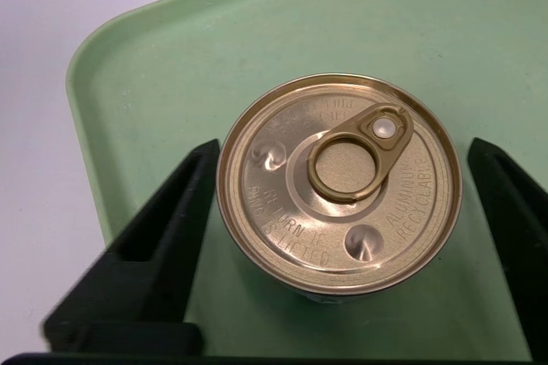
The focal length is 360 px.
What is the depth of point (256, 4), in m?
0.182
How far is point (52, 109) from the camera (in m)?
0.160
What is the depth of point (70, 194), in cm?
14.1
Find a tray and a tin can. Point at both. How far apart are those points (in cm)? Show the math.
Tray: at (524, 44), depth ~ 16.4 cm
Tin can: at (340, 167), depth ~ 10.2 cm
Gap across the image ~ 10.5 cm
Depth gap = 16.4 - 10.2 = 6.2 cm
Straight-line distance = sqrt(gap across the image**2 + depth gap**2) = sqrt(10.5**2 + 6.2**2) = 12.2 cm
